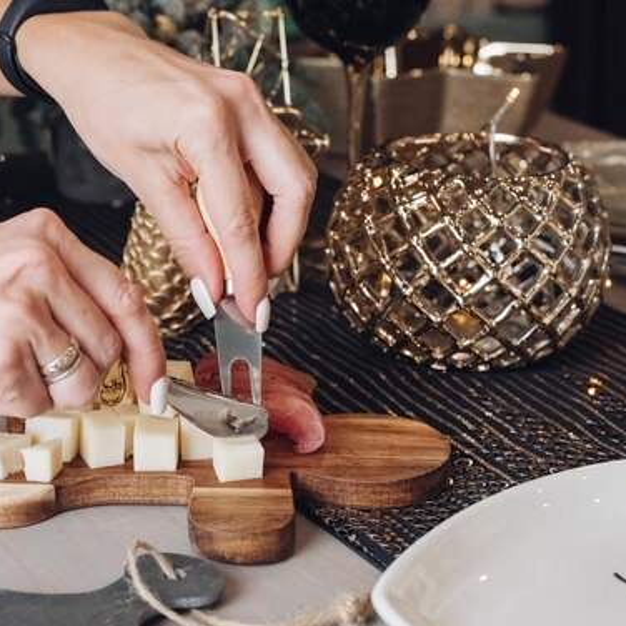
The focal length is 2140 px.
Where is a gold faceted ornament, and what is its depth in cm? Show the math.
Pixel: (470, 250)
Endpoints: (330, 247), (606, 253)
Apparent size = √((606 − 330)² + (253 − 247)²) = 276 px
Real size ≈ 13.8 cm
Distance = focal length × real size ÷ apparent size = 2140 × 13.8 ÷ 276 = 107.0 cm
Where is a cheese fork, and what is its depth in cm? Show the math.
Pixel: (233, 325)
Endpoints: (197, 188), (253, 403)
Apparent size = √((253 − 197)² + (403 − 188)²) = 222 px
Real size ≈ 9.9 cm
Distance = focal length × real size ÷ apparent size = 2140 × 9.9 ÷ 222 = 95.4 cm
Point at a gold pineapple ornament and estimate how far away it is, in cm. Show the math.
Pixel: (158, 275)
Endpoints: (134, 208), (182, 332)
Apparent size = √((182 − 134)² + (332 − 208)²) = 133 px
Real size ≈ 6.9 cm
Distance = focal length × real size ÷ apparent size = 2140 × 6.9 ÷ 133 = 111.0 cm
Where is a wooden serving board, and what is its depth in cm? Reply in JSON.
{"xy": [233, 505], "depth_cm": 90.6}
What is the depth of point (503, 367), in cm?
107.5
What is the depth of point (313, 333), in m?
1.141
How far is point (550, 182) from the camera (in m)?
1.054
